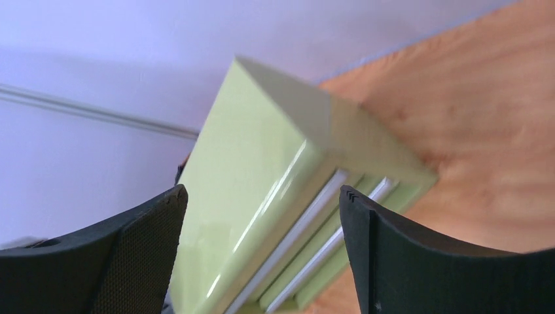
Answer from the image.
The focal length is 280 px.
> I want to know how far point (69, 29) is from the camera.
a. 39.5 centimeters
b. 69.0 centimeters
a. 39.5 centimeters
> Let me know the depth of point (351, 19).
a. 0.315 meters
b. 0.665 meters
a. 0.315 meters
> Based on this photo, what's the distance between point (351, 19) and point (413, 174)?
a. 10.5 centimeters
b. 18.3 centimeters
b. 18.3 centimeters
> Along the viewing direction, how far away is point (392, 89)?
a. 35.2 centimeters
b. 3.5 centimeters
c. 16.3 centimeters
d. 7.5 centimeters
a. 35.2 centimeters
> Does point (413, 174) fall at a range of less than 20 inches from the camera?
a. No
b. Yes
b. Yes
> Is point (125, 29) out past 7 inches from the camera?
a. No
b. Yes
b. Yes
